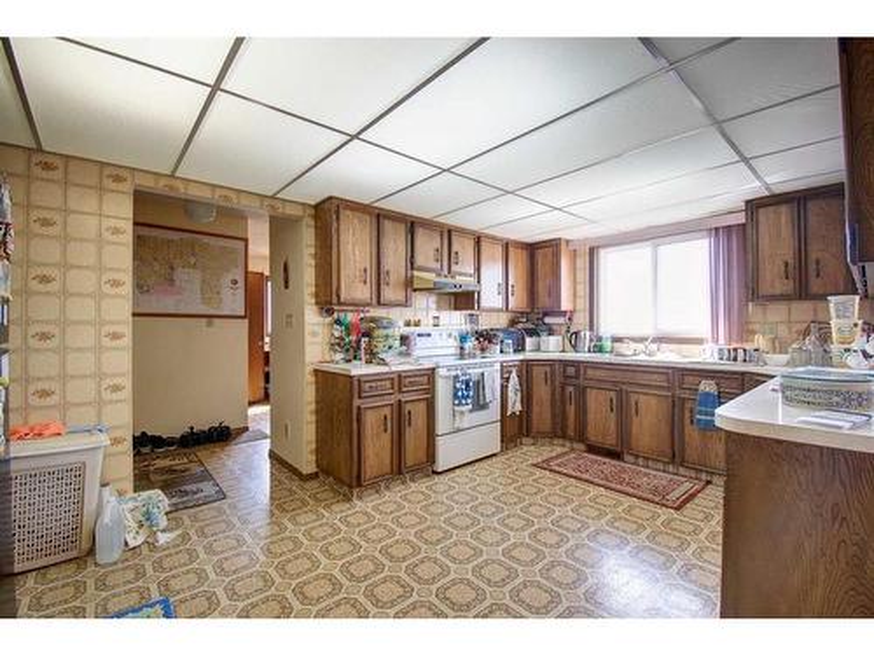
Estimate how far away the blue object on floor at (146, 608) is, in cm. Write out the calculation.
Opposite edges: (109, 615), (175, 615)
Actual size ≈ 27.4 cm
Size in the image = 175 - 109 = 66 px
Focal length ≈ 400 px
Distance = focal length · actual size / size in the image = 400 · 27.4 / 66 = 166.1 cm
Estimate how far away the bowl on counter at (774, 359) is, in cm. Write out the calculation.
Opposite edges: (763, 359), (788, 359)
Actual size ≈ 19.1 cm
Size in the image = 788 - 763 = 25 px
Distance = focal length · actual size / size in the image = 400 · 19.1 / 25 = 305.6 cm
